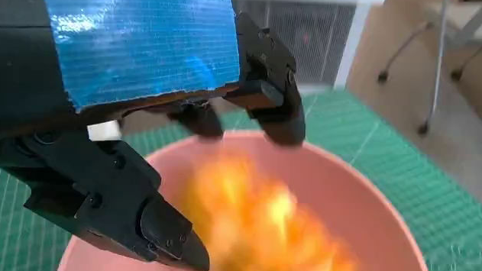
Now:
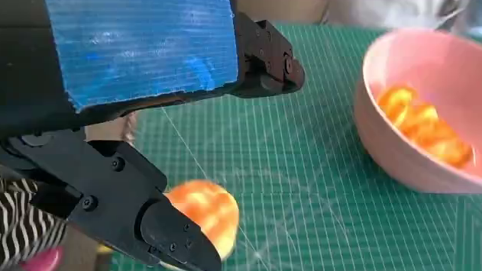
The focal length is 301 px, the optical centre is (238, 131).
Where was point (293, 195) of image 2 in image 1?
out of view
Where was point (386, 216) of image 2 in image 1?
out of view
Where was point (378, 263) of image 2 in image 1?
out of view
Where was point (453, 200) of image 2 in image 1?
out of view
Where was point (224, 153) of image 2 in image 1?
out of view
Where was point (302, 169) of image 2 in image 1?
out of view
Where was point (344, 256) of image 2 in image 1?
out of view
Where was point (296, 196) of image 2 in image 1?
out of view
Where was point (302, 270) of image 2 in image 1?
out of view
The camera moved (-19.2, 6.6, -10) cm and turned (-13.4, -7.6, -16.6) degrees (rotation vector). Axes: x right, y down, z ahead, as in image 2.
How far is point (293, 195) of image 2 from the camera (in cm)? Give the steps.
In image 1: out of view, so can't triangulate
Depth by eye ≈ 29.8 cm
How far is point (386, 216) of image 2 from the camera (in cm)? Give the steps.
In image 1: out of view, so can't triangulate
Depth by eye ≈ 29.7 cm
